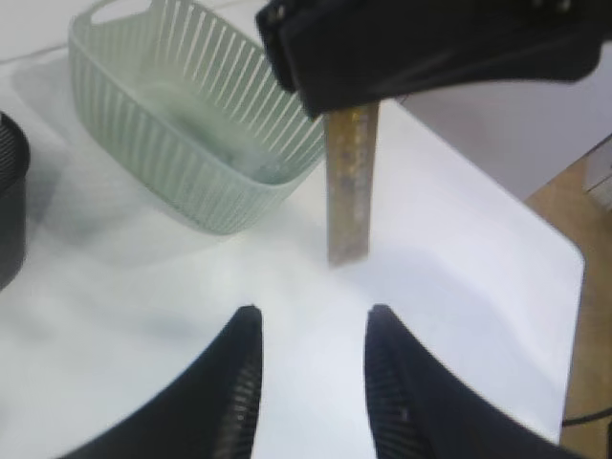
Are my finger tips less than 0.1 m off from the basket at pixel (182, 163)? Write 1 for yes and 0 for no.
0
